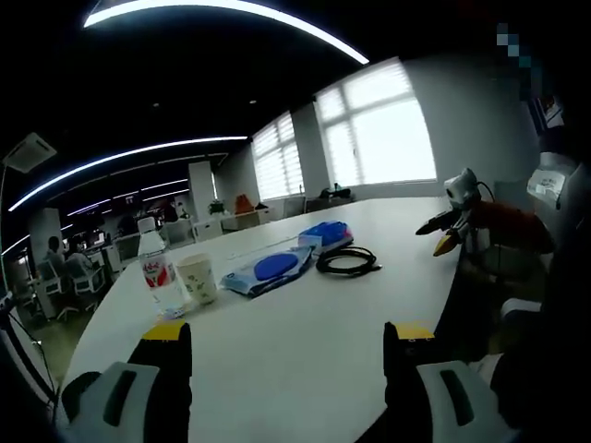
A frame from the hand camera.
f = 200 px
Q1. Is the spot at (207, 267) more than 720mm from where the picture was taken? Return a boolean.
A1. False

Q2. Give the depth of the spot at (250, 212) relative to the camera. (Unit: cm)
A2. 363.2cm.

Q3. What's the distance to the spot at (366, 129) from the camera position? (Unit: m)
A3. 2.470m.

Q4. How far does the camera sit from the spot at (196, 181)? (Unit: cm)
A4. 517.4cm.

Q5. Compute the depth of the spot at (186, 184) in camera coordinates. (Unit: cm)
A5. 521.6cm.

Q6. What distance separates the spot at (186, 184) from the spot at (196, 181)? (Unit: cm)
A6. 36.1cm.

